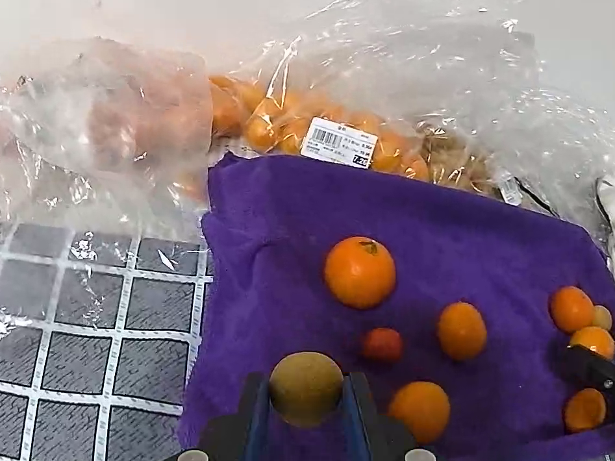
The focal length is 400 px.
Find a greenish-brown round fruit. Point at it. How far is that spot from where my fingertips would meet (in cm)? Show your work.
Where the fingertips would meet: at (303, 386), depth ≈ 13.1 cm
Greenish-brown round fruit: at (306, 388), depth ≈ 11.5 cm
Ahead = object depth - fingertip depth = 11.5 - 13.1 = -1.6 cm
Right of the fingertips ≈ 0.1 cm
Down from the fingertips ≈ -0.4 cm
Distance = √(ahead² + right² + down²) = √((-1.6)² + 0.1² + (-0.4)²) = 1.7 cm
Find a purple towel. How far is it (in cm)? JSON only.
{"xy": [473, 221], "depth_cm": 31.0}
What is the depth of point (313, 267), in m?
0.24
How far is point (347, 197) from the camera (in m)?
0.28
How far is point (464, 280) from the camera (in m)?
0.29
